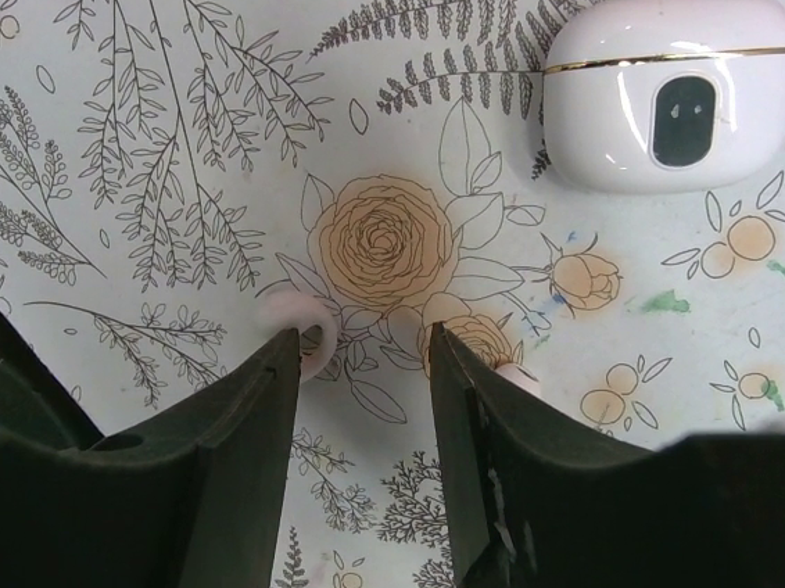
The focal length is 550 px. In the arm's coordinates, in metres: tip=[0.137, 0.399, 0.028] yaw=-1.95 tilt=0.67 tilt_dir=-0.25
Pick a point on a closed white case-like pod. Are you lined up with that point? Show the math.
Closed white case-like pod: at (676, 89)
Where the gripper would land if it went straight down: (369, 327)
Error right in the picture ≈ 0.069 m
Error up in the picture ≈ 0.063 m
Picture right, in the arm's axes = (cos(yaw), sin(yaw)) = (cos(-1.95), sin(-1.95)) = (-0.370, -0.929)
Picture up, in the arm's axes = (-sin(yaw), cos(yaw)) = (0.929, -0.370)
Move = error right × picture right + error up × picture up = 0.069 × (-0.370, -0.929) + 0.063 × (0.929, -0.370) = (0.033, -0.087) m
New position = tip + move = (0.137, 0.399) + (0.033, -0.087) = (0.170, 0.312) m
Length of the move = √(0.033² + (-0.087)²) = 0.093 m
Lined up (within 0.02 m)? 0.093 ≥ 0.02, so no
